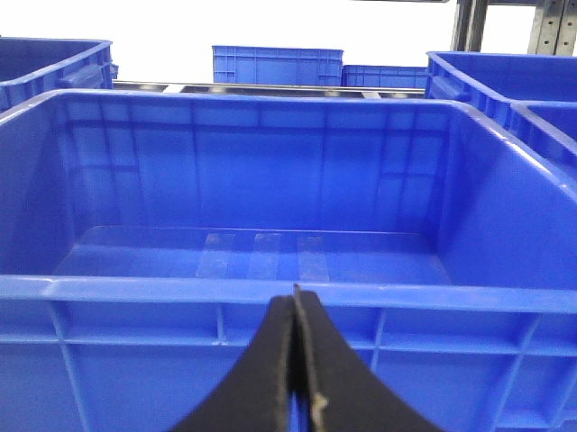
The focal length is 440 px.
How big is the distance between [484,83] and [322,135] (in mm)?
412

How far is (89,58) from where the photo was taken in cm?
64.9

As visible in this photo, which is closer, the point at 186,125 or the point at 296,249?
the point at 186,125

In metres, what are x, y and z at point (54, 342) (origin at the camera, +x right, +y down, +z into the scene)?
(-0.099, 0.059, 0.192)

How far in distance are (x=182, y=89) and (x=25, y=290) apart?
968mm

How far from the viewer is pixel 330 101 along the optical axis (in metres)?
0.45

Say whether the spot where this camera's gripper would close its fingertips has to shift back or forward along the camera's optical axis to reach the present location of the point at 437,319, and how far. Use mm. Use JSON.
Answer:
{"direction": "forward", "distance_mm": 72}

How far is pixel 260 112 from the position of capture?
45.4cm

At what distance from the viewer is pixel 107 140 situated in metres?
0.47

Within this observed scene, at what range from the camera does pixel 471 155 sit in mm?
412

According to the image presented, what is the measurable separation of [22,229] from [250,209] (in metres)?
0.22

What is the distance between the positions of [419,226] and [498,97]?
162mm

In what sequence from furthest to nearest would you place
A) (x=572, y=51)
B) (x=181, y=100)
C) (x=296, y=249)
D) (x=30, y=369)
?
1. (x=572, y=51)
2. (x=296, y=249)
3. (x=181, y=100)
4. (x=30, y=369)

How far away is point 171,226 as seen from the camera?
518mm

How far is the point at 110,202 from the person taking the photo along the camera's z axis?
505 mm

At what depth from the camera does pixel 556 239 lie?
0.28 m

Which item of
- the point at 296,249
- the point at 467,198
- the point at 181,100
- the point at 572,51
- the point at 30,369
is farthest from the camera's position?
the point at 572,51

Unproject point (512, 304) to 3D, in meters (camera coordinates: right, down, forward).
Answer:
(0.092, 0.040, 0.181)

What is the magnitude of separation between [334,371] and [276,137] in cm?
40.4

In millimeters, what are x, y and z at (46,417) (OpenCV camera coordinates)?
(-118, 105, 221)

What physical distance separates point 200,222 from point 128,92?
0.528ft

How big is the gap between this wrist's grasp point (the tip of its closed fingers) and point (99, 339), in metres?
0.12

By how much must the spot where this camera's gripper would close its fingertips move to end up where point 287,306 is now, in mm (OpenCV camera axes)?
(-3, -8, -13)

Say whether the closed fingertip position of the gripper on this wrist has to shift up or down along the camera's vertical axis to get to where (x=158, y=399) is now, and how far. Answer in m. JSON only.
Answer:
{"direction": "down", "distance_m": 0.062}

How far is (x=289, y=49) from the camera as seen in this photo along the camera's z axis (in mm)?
1441

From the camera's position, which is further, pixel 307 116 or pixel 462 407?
pixel 307 116
